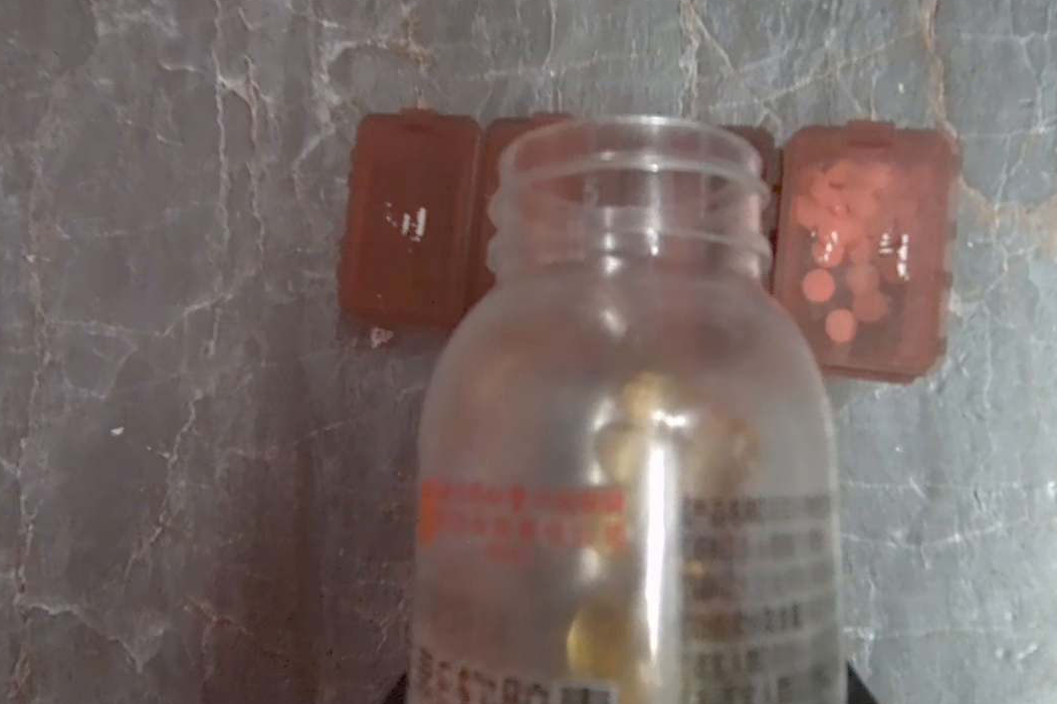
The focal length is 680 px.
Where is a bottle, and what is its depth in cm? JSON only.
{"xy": [627, 655], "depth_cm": 5.9}
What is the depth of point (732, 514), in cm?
6.3
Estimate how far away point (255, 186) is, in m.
0.17
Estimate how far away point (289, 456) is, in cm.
16.5
